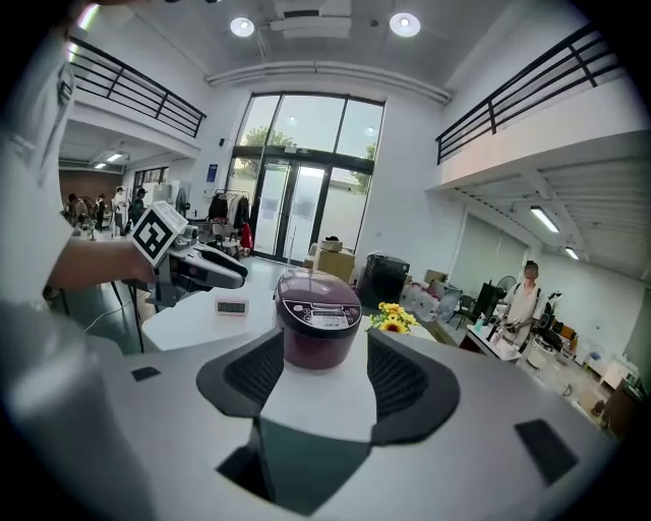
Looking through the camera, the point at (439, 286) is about 9.4 ft away.
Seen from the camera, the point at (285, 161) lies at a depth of 10.6 ft.
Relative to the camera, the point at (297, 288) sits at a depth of 1.4 ft.
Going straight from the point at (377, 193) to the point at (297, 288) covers 10.2 ft.
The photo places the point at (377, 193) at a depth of 9.7 ft.
